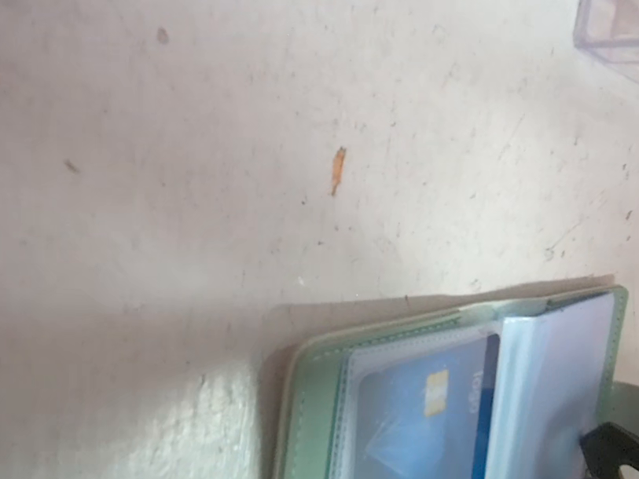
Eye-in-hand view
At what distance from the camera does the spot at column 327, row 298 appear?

Looks like 12.1 cm.

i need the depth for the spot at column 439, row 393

About 14.6 cm from the camera.

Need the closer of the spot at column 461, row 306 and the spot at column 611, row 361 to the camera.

The spot at column 461, row 306 is in front.

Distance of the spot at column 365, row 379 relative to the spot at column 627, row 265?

My estimate is 14.4 cm.

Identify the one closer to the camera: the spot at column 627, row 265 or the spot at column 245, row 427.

The spot at column 245, row 427, I think.

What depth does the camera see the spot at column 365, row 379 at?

It's 12.9 cm away.

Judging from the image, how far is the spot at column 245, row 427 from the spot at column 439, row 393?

Approximately 6.0 cm.

